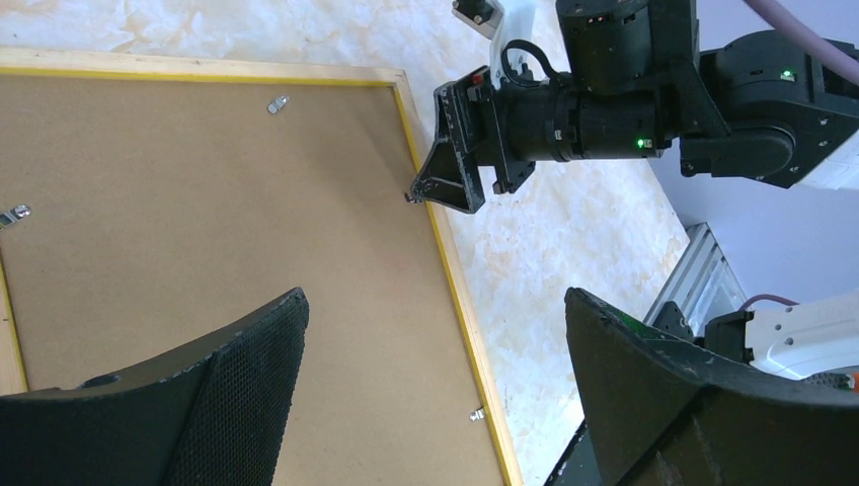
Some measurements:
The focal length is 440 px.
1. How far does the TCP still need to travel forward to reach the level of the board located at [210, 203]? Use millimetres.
153 mm
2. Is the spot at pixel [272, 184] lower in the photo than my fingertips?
No
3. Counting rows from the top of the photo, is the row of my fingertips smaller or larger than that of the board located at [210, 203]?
Larger
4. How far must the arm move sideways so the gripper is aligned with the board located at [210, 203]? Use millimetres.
Left 171 mm
